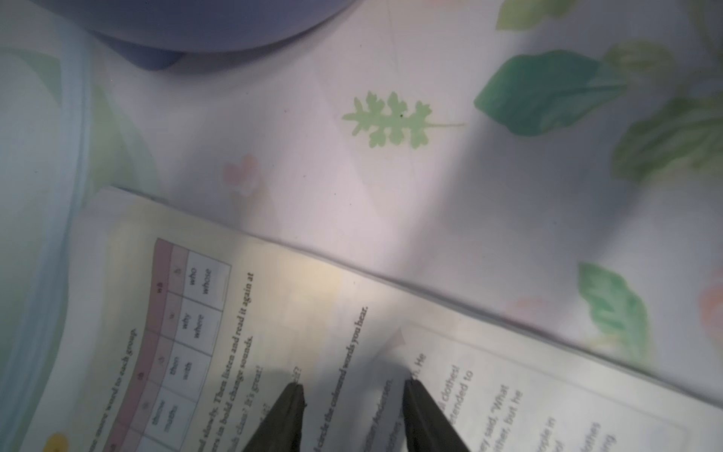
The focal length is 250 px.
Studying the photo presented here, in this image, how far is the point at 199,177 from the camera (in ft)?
0.363

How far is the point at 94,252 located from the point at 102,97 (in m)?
0.067

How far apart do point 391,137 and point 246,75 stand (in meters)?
0.068

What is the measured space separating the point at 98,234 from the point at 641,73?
229 mm

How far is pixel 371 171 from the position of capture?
0.337 ft

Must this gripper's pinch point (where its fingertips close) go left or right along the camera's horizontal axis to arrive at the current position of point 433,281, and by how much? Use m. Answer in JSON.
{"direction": "right", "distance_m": 0.030}

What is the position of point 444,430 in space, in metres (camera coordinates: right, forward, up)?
(0.024, 0.067, -0.048)

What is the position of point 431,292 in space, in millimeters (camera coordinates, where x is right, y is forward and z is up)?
(30, 99, -21)

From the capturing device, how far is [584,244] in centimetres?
9.4

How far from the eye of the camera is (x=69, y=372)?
0.112m

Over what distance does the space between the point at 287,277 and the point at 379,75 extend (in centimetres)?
8.6

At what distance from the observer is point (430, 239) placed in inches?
3.93

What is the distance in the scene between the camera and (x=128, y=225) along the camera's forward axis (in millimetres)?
112

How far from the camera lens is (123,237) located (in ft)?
0.366

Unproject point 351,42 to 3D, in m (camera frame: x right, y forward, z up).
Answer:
(-0.002, 0.105, 0.075)

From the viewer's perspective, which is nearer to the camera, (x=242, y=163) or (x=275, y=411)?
(x=275, y=411)

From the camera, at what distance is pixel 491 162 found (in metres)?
0.098

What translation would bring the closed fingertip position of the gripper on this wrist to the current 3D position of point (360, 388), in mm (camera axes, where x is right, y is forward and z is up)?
(2, 3, -5)

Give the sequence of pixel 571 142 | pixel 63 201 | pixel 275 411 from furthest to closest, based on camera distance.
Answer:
pixel 63 201 > pixel 571 142 > pixel 275 411

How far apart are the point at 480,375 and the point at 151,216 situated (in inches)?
5.85

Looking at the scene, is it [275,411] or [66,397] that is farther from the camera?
[66,397]

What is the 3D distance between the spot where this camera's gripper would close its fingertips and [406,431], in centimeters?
2.4

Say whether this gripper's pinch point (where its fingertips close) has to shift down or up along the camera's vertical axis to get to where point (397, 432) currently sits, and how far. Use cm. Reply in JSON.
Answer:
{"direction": "down", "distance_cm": 1.9}

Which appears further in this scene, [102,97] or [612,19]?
[102,97]

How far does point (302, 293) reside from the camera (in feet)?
0.337

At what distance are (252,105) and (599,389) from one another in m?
0.171

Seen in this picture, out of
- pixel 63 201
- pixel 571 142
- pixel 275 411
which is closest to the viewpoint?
pixel 275 411
